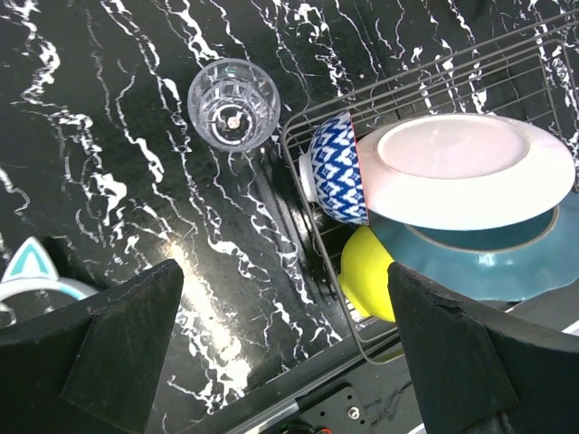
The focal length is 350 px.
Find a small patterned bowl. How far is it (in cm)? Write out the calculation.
Location: (330, 176)
Endpoints: (322, 124), (338, 220)
Apparent size = √((338 − 322)² + (220 − 124)²) = 97 px
Actual size ≈ 9.1 cm
Depth = focal length × actual size / apparent size = 350 × 9.1 / 97 = 32.8 cm
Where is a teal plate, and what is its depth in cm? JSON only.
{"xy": [519, 261], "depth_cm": 28.6}
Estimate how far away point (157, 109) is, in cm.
39.2
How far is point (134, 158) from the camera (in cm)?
39.0
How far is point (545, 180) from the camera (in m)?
0.28
